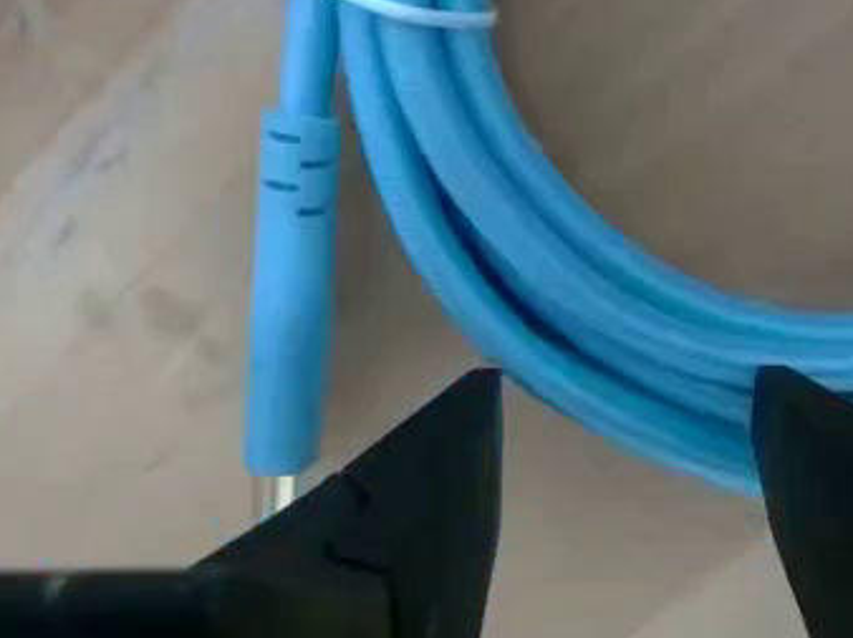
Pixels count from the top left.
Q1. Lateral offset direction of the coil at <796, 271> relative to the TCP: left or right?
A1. right

